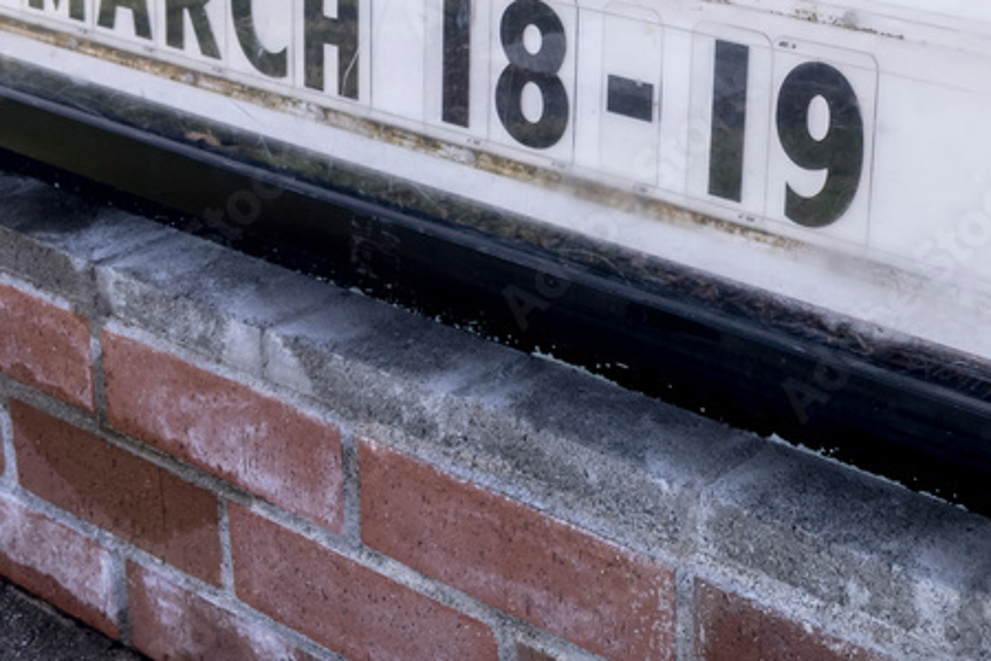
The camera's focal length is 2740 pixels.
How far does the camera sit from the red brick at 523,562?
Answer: Approximately 1.68 metres.
